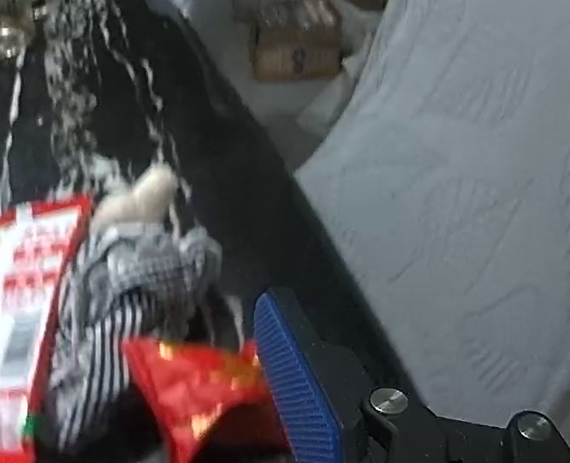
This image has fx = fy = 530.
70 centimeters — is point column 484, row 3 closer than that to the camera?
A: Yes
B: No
A: Yes
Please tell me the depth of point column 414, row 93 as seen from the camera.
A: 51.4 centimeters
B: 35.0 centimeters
A: 51.4 centimeters
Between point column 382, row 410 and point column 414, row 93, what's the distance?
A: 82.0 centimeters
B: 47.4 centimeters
B: 47.4 centimeters
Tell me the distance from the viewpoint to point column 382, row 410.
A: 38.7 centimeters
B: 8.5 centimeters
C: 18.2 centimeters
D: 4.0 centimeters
B: 8.5 centimeters
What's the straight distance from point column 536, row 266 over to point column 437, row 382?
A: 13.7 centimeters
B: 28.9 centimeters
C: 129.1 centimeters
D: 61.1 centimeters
A: 13.7 centimeters
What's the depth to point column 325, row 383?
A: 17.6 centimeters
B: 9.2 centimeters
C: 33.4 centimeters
B: 9.2 centimeters
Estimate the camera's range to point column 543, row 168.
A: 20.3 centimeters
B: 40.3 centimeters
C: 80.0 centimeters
B: 40.3 centimeters
